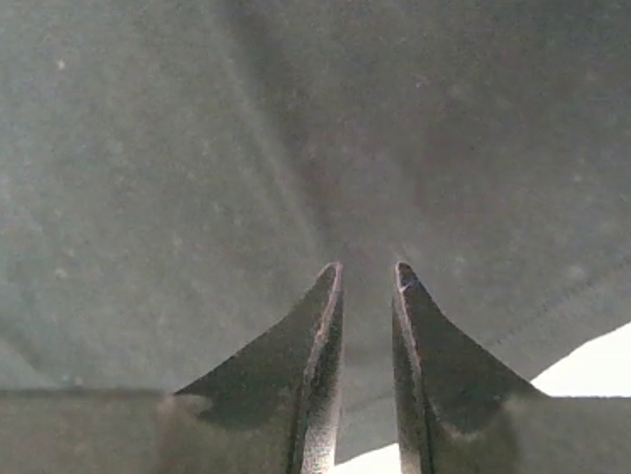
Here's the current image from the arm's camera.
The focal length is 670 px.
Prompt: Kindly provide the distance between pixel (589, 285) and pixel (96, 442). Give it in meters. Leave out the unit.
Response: 0.173

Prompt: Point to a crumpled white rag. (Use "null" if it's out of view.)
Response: null

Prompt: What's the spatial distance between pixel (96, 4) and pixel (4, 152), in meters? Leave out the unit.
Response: 0.062

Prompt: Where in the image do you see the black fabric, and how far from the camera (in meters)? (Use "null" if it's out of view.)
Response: (369, 202), 0.186 m

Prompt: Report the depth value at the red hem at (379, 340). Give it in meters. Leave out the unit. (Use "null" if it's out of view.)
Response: null

